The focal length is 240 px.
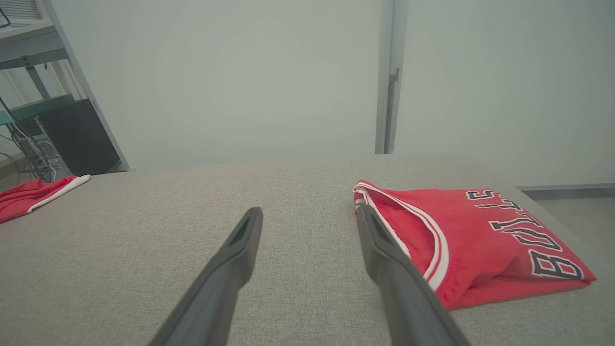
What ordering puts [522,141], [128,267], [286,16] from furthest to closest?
[522,141]
[286,16]
[128,267]

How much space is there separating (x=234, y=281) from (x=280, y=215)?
0.265 meters

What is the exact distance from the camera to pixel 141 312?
0.237 m

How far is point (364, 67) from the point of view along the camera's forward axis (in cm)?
70.0

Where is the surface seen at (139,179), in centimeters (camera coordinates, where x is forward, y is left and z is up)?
(51.3, 36.8, 2.8)

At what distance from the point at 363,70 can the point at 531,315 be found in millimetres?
692

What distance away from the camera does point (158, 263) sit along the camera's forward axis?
284mm

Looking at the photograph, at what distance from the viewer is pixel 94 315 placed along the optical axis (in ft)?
0.782

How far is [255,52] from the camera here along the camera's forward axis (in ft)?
2.283

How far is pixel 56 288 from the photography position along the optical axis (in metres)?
0.270

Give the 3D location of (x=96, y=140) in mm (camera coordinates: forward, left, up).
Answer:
(1599, 1457, 356)

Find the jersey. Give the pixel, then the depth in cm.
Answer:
[471,240], 24.3 cm

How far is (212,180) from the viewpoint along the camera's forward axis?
1.517ft

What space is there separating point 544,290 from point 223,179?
0.479 meters

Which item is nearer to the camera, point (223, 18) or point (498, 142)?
point (223, 18)

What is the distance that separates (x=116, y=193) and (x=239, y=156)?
1.508ft

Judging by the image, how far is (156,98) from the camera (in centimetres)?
78.5

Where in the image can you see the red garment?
(29, 197)

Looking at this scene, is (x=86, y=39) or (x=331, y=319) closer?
(x=331, y=319)
